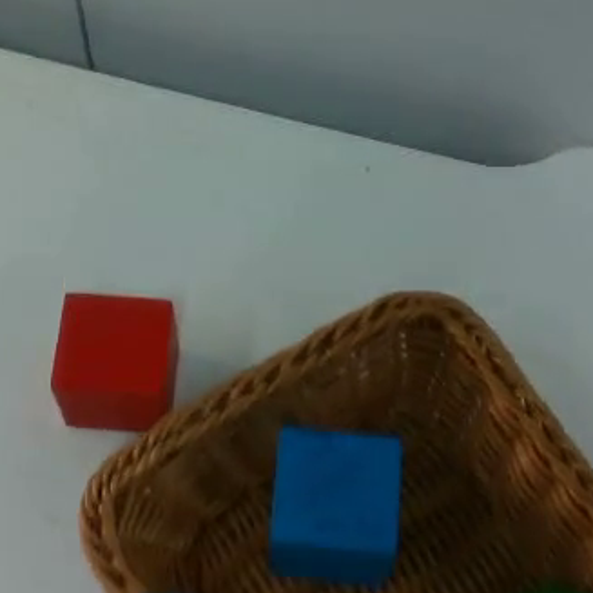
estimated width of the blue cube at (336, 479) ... 5 cm
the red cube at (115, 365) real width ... 5 cm
